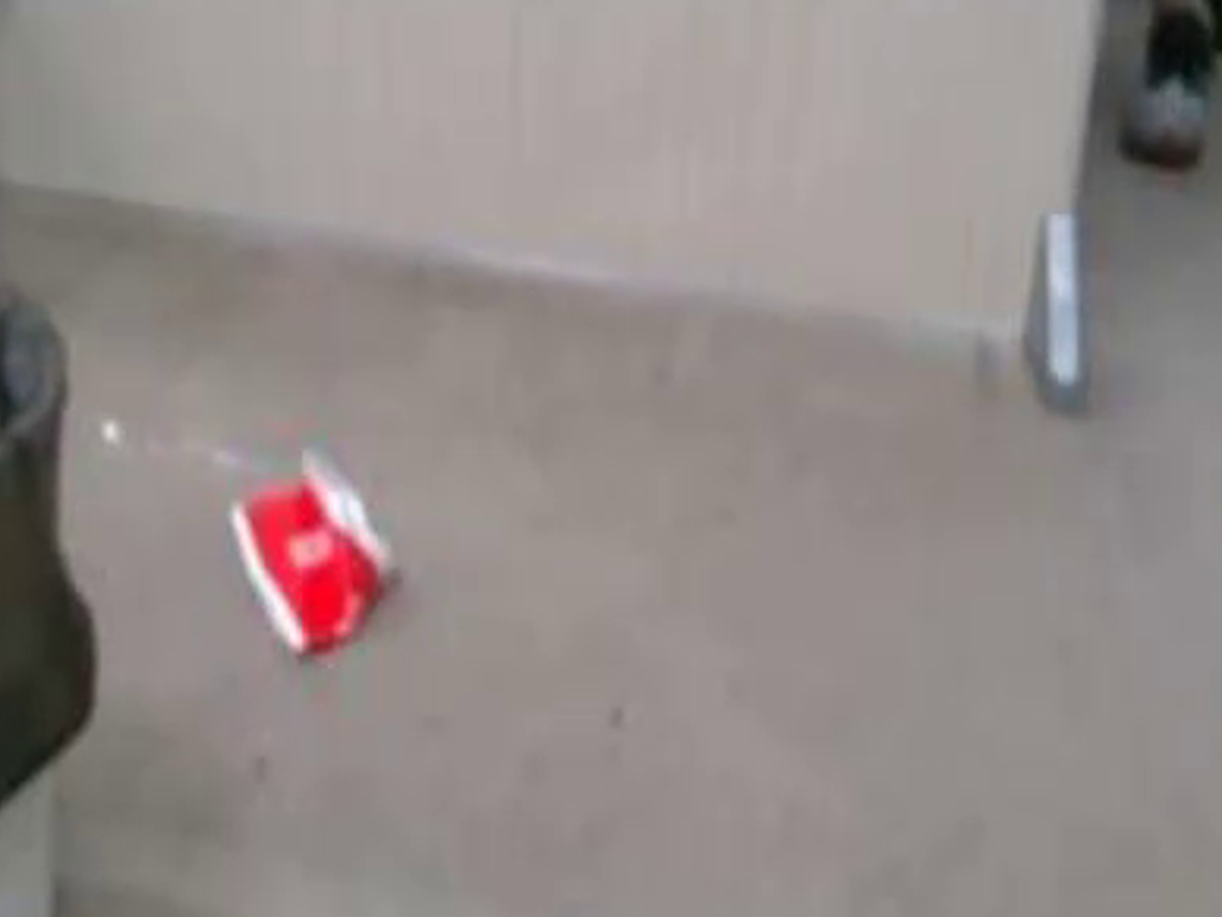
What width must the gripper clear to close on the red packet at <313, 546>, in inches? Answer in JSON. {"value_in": 3.6}
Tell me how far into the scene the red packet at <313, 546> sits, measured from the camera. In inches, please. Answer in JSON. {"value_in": 44.5}
